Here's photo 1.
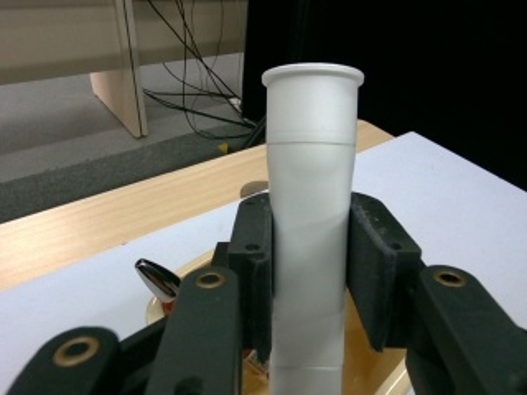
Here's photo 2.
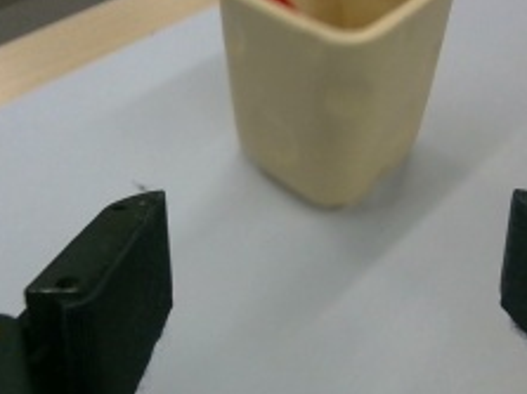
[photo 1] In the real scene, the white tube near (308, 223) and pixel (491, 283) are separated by 281 mm, point to point.
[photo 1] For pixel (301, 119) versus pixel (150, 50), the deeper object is pixel (150, 50).
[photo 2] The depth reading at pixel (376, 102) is 212 mm.
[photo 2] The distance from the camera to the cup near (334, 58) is 190 mm.
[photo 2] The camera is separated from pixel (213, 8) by 401 mm.
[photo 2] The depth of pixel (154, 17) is 432 mm.
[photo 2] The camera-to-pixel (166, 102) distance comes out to 336 mm.
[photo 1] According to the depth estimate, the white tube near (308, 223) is 81 mm from the camera.
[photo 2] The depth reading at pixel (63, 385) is 71 mm.
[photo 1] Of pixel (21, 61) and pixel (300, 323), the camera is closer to pixel (300, 323).
